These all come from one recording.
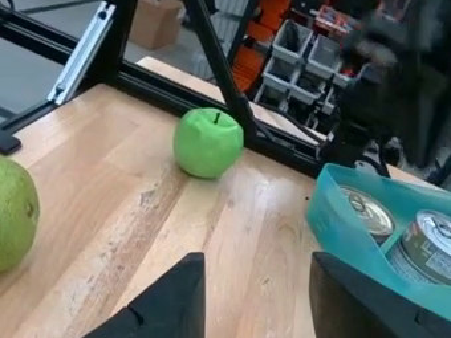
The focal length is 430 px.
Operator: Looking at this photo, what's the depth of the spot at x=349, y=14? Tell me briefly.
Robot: Depth: 2.14m.
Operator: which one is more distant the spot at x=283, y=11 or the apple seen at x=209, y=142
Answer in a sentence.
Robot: I think the spot at x=283, y=11.
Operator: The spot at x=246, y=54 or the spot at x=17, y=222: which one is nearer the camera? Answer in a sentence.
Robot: That's the spot at x=17, y=222.
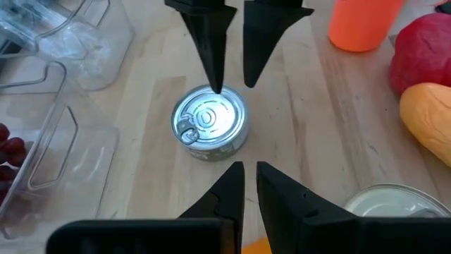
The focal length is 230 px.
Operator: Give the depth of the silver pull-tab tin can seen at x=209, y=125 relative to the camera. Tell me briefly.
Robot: 0.24m from the camera.
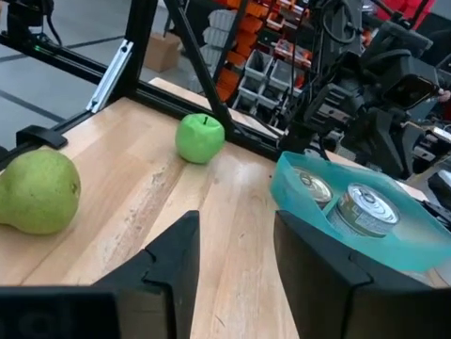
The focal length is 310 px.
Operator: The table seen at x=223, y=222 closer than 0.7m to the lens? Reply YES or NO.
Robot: YES
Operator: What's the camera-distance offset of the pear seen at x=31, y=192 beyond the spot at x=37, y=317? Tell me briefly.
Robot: 0.22m farther.
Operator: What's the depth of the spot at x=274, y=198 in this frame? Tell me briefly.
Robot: 0.51m or so.
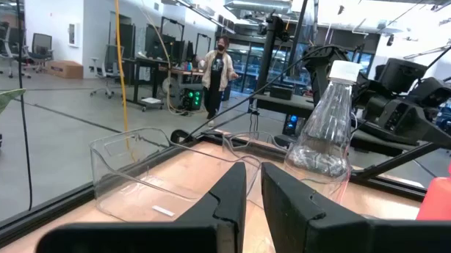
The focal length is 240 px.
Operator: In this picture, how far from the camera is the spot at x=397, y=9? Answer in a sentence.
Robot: It's about 4.69m away.
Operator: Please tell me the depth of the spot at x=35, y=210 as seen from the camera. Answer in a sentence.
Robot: It's roughly 0.34m from the lens.
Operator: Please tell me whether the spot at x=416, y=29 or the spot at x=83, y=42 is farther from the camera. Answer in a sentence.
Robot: I'd go with the spot at x=83, y=42.
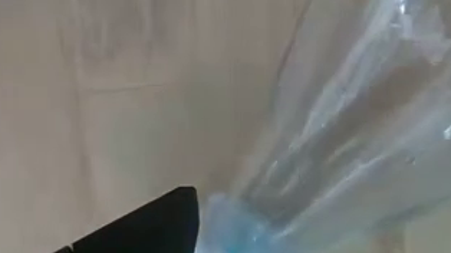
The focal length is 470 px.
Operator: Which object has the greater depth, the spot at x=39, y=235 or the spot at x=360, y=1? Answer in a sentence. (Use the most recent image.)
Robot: It's the spot at x=39, y=235.
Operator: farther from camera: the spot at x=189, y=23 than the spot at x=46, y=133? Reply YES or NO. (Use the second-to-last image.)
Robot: YES
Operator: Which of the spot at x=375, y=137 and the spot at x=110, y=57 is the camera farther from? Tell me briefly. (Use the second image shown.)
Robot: the spot at x=110, y=57
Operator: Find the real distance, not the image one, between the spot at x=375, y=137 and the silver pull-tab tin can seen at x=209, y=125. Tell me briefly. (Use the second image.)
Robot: About 0.18m, straight-line.
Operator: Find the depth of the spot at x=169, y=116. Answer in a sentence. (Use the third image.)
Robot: It's 0.61m away.
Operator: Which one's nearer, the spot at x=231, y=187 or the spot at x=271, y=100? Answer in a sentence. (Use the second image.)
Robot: The spot at x=231, y=187 is closer.
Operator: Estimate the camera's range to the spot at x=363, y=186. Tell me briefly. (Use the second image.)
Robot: Looks like 0.22m.
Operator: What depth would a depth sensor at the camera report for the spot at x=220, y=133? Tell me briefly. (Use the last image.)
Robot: Roughly 0.13m from the viewpoint.
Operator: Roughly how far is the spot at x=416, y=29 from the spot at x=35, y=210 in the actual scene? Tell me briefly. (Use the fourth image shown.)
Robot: 6.50m
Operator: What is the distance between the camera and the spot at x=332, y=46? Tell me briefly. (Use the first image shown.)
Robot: 2.16m from the camera.
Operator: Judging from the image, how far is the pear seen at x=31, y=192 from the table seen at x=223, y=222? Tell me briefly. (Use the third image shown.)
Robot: ~0.24m
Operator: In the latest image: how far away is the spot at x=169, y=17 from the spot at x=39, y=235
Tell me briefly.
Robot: Best guess: 0.08m.
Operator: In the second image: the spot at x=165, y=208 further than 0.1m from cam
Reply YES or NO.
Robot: YES
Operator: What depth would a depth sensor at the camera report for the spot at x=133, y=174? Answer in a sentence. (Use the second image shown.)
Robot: It's roughly 0.27m from the lens.
